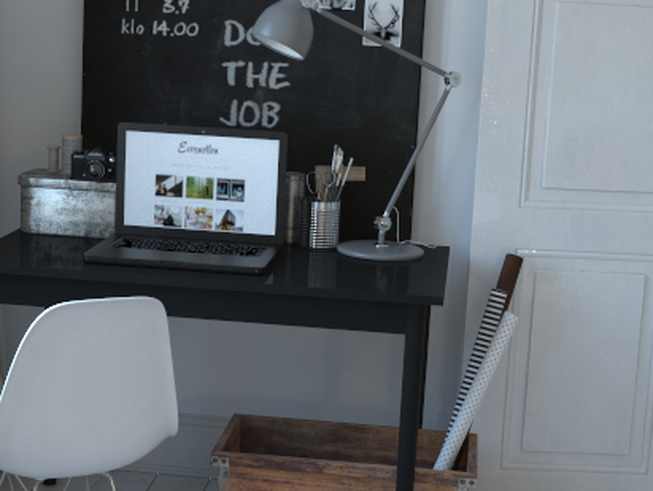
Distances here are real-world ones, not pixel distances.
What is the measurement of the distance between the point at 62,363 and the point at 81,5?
4.96ft

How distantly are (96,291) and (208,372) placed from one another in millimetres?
834

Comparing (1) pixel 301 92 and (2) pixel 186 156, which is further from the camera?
(1) pixel 301 92

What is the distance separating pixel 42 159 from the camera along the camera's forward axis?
408 cm

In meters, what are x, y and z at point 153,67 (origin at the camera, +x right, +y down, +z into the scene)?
(-0.48, -0.50, 3.94)

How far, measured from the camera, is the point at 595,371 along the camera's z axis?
153 inches

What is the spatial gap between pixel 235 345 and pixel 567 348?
3.14 feet

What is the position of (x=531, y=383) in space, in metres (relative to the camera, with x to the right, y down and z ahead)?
(0.56, 0.38, 3.89)

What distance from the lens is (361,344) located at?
4071mm

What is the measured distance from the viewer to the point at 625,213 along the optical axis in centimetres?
381

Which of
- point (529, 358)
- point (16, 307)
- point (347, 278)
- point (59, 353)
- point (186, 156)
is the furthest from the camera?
point (16, 307)

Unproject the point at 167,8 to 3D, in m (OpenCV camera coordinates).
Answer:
(-0.44, -0.66, 3.90)

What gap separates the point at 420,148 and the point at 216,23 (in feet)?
2.23

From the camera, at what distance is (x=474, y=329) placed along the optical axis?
3851 mm

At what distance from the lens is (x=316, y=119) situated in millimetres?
3912

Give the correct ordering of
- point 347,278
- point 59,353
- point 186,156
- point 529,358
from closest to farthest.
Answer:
point 59,353 → point 347,278 → point 186,156 → point 529,358

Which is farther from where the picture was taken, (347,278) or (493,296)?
(493,296)

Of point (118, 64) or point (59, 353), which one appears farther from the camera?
point (118, 64)

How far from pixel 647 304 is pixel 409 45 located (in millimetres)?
964

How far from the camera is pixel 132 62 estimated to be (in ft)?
12.9

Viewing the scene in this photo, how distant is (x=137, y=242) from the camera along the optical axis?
11.8 feet

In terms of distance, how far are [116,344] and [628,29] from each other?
1.69m

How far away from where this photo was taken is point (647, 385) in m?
3.91
